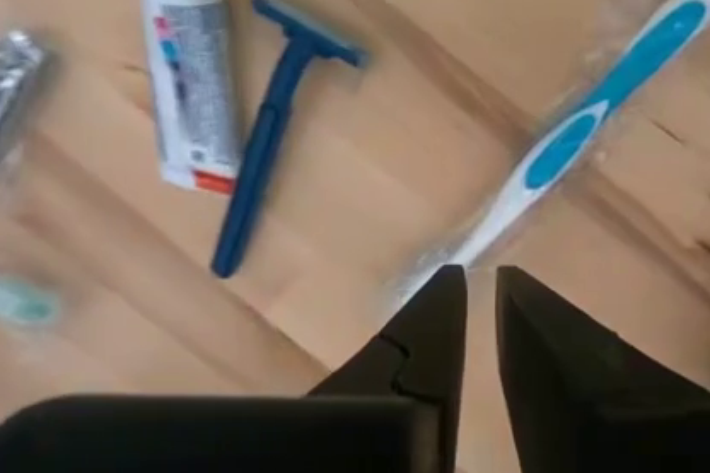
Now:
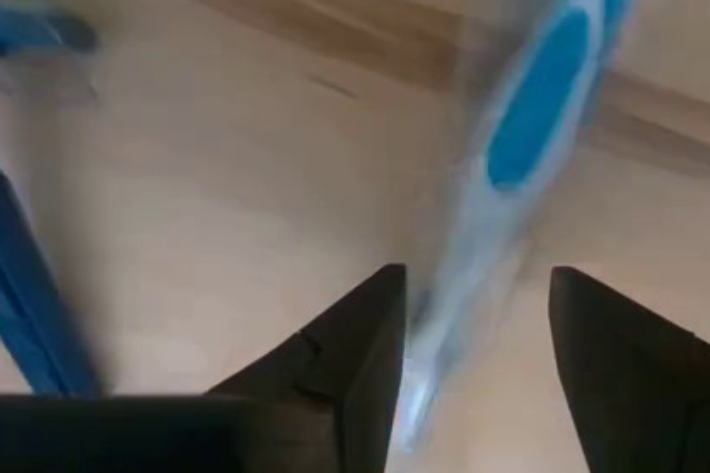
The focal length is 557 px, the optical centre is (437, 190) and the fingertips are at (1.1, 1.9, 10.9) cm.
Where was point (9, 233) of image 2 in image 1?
[277, 139]
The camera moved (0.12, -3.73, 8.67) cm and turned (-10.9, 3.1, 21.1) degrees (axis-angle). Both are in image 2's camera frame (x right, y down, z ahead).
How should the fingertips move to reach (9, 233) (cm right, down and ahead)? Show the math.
Same point in image 1: (277, 139)
Lens distortion: small
Corrected for the turn = (277, 139) rotated by (10.9, -3.1, -21.1) degrees = (212, 100)
Parallax in x = 212 - 9 = 203 px
Pixels from centre = 212 - 437 = -225 px
Depth = (focal length · move right - pixels from centre · move ahead) / parallax = (557 · 0.12 - (-225) · 8.67) / 203 = (66.84 - (-1950.75)) / 203 = 2017.59 / 203 = 9.9 cm
Right of the camera ≈ -7.8 cm
Down from the camera ≈ 0.8 cm
Offset = (right, down, depth) - fingertips = (-7.8, 0.8, 9.9) - (1.1, 1.9, 10.9) = (-8.9, -1.1, -1.0) cm
Between the fingers? no
